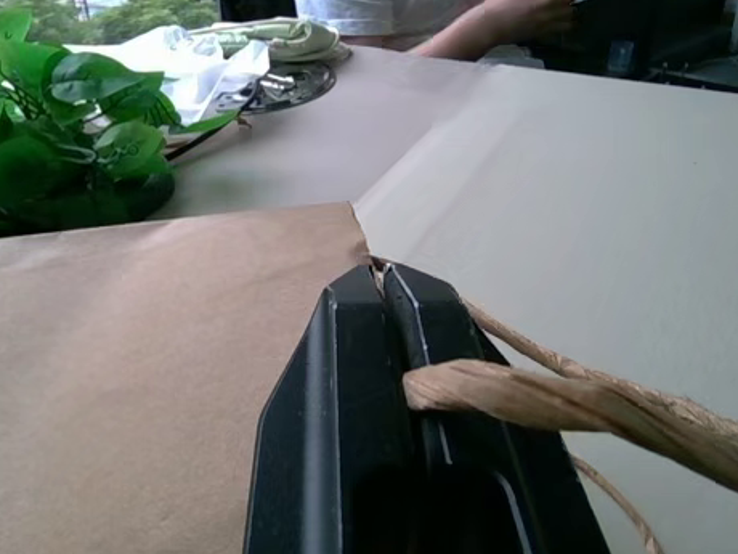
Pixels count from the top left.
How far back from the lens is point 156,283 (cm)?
18.8cm
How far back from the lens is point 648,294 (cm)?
35.7cm
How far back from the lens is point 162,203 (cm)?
47.1cm
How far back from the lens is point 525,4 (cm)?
83.8cm
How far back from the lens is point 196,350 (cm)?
16.1cm
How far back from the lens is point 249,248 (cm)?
19.4cm
